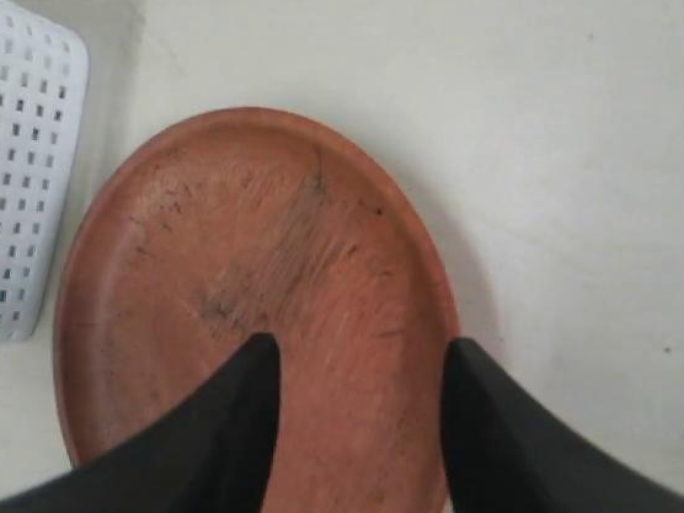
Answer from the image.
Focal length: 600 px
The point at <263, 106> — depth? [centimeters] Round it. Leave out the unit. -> 19
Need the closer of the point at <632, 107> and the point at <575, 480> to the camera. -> point at <575, 480>
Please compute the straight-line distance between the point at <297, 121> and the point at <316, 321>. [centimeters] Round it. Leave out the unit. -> 6
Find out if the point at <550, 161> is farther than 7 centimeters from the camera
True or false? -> true
